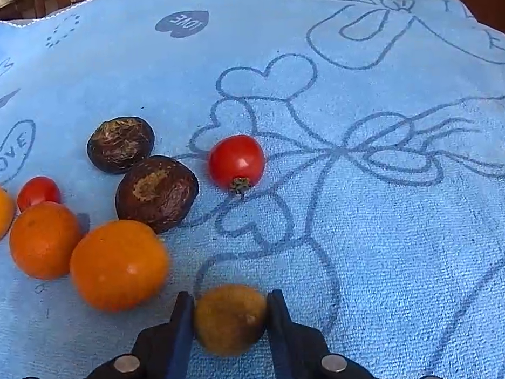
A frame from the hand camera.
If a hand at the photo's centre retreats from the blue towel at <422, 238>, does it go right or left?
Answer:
left
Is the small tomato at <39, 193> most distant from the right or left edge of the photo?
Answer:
right
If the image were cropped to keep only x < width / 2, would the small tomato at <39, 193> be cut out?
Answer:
no
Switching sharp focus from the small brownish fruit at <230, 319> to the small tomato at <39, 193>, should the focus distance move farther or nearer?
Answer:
farther
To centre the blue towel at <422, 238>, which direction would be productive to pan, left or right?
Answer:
right
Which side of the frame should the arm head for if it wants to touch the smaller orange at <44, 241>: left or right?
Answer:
left
